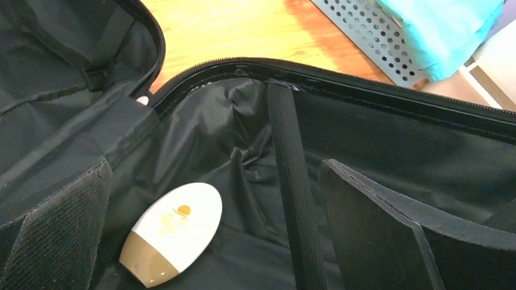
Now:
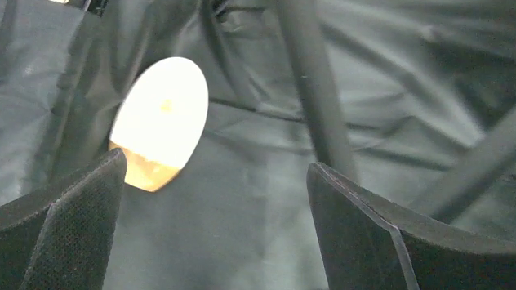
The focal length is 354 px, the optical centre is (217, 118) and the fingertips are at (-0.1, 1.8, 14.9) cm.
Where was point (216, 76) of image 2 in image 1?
[233, 211]
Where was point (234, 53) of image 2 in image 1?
[252, 195]
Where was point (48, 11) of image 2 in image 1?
[134, 106]
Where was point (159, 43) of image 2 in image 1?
[193, 173]
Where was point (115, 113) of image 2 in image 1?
[145, 209]
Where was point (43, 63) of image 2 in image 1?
[117, 127]
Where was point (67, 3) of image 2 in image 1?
[145, 105]
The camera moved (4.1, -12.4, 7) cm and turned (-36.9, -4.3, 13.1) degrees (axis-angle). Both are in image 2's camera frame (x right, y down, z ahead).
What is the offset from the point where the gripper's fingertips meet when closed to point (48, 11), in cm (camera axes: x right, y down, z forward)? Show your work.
Match in image 1: (134, 106)
Lens distortion: small
Corrected for the turn = (134, 106) rotated by (36.9, 4.3, -13.1) degrees = (113, -137)
Shift in y = -137 - 11 = -148 px
Pixels from centre = -137 - 118 = -255 px
Depth = (focal length × move down - pixels from centre × move ahead) / shift = (354 × (-12.4) - (-255) × 7) / (-148) = (-4389.6 - (-1785)) / (-148) = -2604.6 / (-148) = 17.6 cm
Right of the camera = (x - centre x) × depth / focal length = (48 - 217) × 17.6 / 354 = -8.4 cm
Down from the camera = (y - centre y) × depth / focal length = (11 - 118) × 17.6 / 354 = -5.3 cm
From the fingertips = (right, down, depth) - fingertips = (-8.4, -5.3, 17.6) - (-0.1, 1.8, 14.9) = (-8.3, -7.1, 2.7) cm
Is that point where the fingertips would close? no
